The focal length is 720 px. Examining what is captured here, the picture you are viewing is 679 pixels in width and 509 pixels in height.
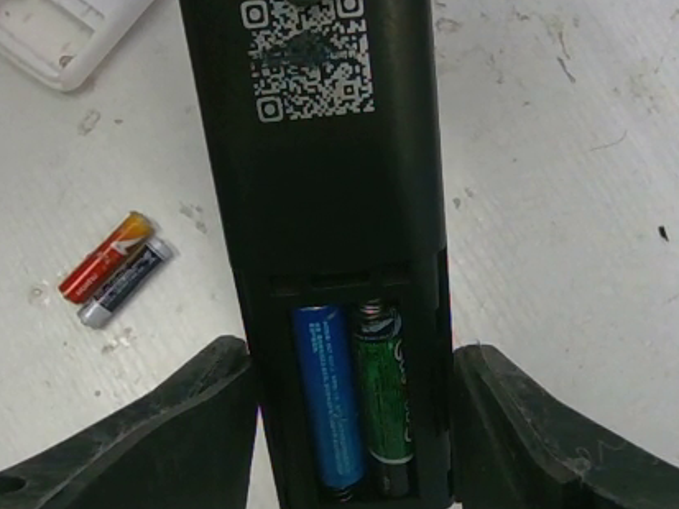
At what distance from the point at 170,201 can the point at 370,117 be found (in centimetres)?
18.9

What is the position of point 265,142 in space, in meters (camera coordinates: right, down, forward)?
(-0.012, -0.019, 0.119)

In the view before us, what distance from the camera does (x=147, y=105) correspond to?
298 mm

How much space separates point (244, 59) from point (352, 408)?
0.07 m

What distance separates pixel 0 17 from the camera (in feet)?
0.98

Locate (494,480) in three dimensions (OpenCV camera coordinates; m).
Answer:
(0.023, 0.033, 0.102)

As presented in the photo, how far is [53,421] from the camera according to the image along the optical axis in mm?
279

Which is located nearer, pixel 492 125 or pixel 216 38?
pixel 216 38

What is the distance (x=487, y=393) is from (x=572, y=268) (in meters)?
0.19

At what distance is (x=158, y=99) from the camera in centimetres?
29.9

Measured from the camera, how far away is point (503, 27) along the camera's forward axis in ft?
0.99

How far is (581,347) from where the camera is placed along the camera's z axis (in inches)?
11.03

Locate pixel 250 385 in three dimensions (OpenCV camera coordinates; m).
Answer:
(-0.016, 0.024, 0.133)

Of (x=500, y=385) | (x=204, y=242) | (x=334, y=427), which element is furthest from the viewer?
(x=204, y=242)

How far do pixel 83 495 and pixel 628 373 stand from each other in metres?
0.25

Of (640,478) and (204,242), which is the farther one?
(204,242)

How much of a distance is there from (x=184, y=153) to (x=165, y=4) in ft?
0.22

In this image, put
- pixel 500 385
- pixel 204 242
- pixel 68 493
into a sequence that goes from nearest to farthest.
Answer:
pixel 68 493, pixel 500 385, pixel 204 242

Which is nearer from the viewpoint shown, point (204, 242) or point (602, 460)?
point (602, 460)

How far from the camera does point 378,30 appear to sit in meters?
0.11

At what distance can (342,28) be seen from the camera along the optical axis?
0.11 metres

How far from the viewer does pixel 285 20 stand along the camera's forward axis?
0.369ft

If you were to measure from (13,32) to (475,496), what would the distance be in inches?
10.72
